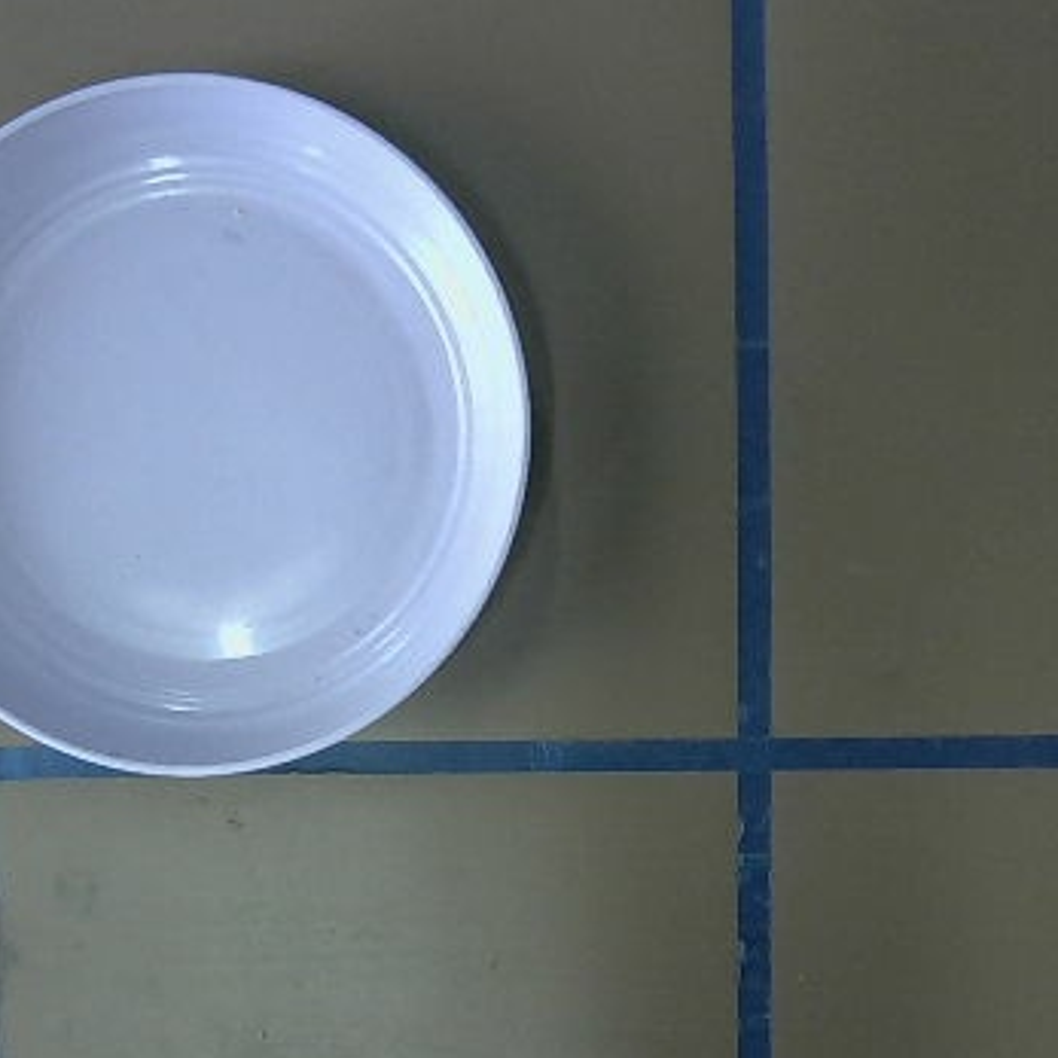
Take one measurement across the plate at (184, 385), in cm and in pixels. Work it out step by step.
Physical size ≈ 19.7 cm
Opposite edges: (184, 74), (184, 772)
Size in the image = 772 - 74 = 698 px
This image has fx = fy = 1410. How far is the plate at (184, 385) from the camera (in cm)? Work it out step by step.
Distance = focal length * physical size / size in the image = 1410 * 19.7 / 698 = 39.8 cm
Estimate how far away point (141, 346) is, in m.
0.42
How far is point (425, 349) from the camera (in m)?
0.41
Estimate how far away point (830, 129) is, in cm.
40.9
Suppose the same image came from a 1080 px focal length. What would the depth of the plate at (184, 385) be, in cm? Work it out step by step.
Distance = focal length * physical size / size in the image = 1080 * 19.7 / 698 = 30.5 cm
